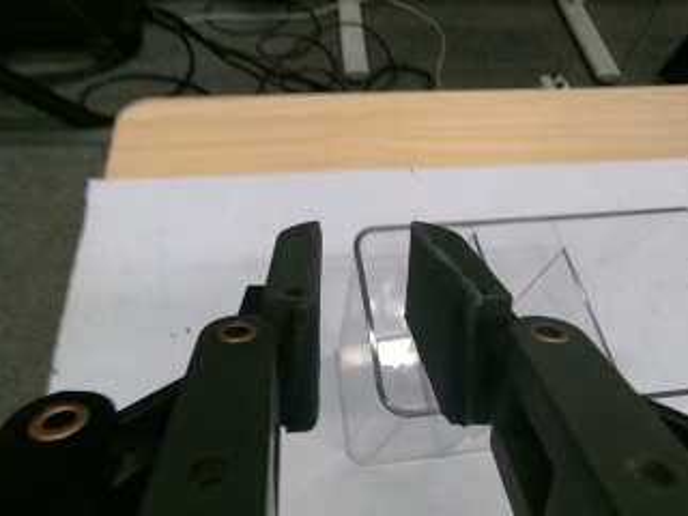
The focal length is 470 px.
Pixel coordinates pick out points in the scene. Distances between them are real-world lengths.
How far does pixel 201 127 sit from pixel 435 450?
10.20 inches

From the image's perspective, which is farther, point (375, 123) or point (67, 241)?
point (67, 241)

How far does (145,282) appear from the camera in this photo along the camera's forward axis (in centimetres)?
25.2

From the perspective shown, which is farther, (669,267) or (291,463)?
(291,463)

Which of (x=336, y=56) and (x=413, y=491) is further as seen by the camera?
(x=336, y=56)

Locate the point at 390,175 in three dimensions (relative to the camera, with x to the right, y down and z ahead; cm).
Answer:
(2.9, -5.3, 29.9)

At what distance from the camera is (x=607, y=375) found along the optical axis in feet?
0.21

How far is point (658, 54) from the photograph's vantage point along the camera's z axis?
1.45m

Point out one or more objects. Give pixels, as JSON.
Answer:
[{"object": "clear plastic compartment organiser", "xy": [542, 312]}]

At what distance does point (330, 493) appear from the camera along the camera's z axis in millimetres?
205

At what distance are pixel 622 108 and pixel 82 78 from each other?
1310 millimetres

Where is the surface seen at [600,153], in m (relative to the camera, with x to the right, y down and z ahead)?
(0.190, -0.077, 0.348)

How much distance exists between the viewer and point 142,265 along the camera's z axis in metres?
0.26

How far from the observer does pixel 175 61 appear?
129.3cm

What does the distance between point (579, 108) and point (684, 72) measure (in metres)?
1.18

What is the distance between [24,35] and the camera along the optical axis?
3.838 ft

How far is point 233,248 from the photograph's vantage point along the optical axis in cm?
26.7

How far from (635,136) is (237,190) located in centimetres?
30.2
